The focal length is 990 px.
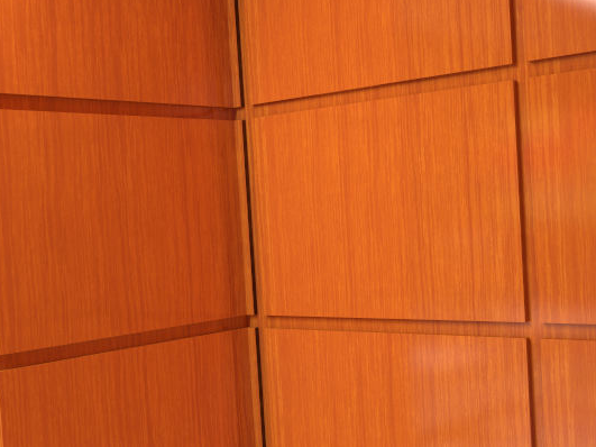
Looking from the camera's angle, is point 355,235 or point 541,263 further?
point 355,235

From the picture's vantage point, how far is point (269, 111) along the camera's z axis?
12.4ft

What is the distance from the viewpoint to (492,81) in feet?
10.2

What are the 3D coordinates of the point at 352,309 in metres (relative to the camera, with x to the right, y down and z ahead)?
(0.20, 0.30, 3.51)

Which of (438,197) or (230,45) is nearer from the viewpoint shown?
(438,197)

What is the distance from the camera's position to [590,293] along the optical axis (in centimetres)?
290

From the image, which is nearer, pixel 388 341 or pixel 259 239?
pixel 388 341

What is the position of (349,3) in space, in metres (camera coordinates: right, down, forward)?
(0.18, -0.76, 3.46)

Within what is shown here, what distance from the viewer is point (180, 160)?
12.0 feet

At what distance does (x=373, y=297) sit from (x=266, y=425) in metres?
0.77

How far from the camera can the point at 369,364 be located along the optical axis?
347 cm

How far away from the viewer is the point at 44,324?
126 inches

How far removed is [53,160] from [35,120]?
14cm

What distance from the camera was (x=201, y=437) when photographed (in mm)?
3674

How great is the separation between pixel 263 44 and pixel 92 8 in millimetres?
655

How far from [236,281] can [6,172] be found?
1.04 metres

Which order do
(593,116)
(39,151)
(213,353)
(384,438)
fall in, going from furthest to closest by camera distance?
(213,353)
(384,438)
(39,151)
(593,116)

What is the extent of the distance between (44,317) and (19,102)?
681mm

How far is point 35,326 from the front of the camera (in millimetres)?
3184

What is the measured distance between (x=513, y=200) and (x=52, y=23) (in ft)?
5.18

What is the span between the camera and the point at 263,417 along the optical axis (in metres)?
3.89

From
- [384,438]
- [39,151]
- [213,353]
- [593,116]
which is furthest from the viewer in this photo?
[213,353]

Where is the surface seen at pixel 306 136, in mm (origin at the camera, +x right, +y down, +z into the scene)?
(34, -314, 3621)
